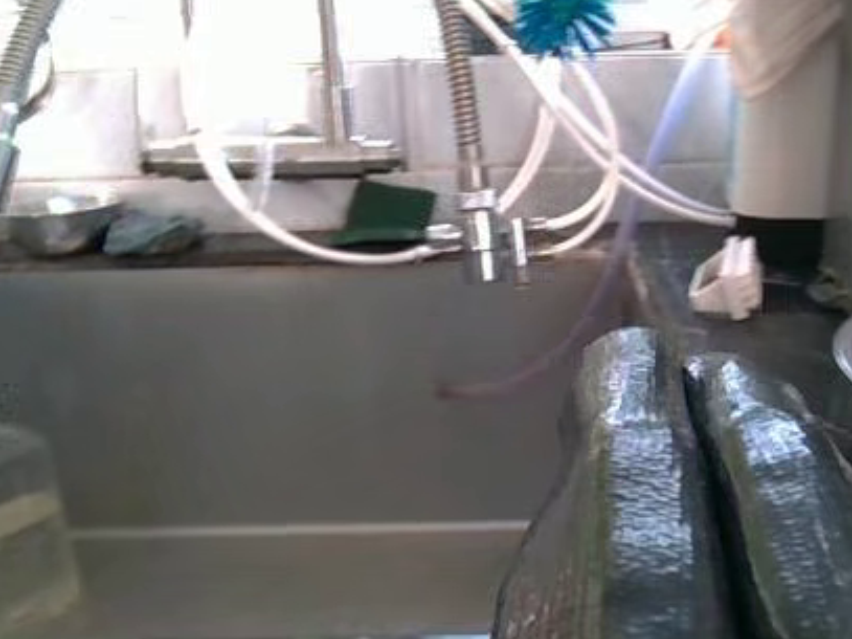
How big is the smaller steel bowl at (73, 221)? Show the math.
Actual size ≈ 7.2 cm
Edge pixels: (7, 221), (111, 221)
Apparent size = 111 − 7 = 104 px
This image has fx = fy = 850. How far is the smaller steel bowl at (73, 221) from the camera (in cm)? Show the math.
Depth = focal length × actual size / apparent size = 850 × 7.2 / 104 = 58.8 cm
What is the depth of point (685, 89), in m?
0.594
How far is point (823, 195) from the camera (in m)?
0.494
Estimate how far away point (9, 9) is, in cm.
61.4
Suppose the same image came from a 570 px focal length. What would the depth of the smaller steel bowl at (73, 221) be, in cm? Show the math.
Depth = focal length × actual size / apparent size = 570 × 7.2 / 104 = 39.5 cm
